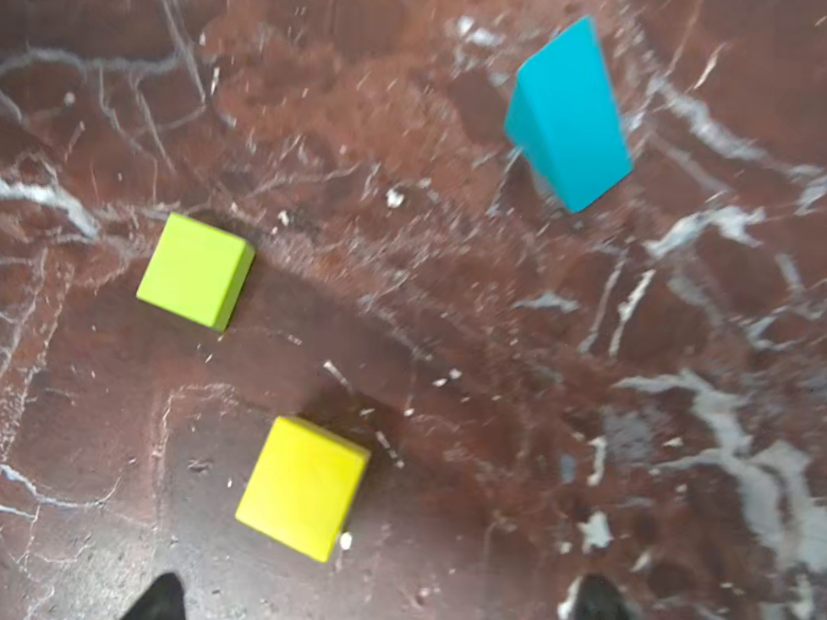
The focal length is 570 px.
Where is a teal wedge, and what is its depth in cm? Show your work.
Location: (569, 115)
Edge pixels: (542, 48), (585, 208)
Size in pixels = sqrt((585 - 542)**2 + (208 - 48)**2) = 166 px
Physical size ~ 5.7 cm
Depth = focal length * physical size / size in pixels = 570 * 5.7 / 166 = 19.6 cm
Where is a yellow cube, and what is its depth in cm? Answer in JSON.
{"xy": [303, 489], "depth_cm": 17.0}
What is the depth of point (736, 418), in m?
0.194
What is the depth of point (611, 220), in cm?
21.0
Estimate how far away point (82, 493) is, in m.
0.203
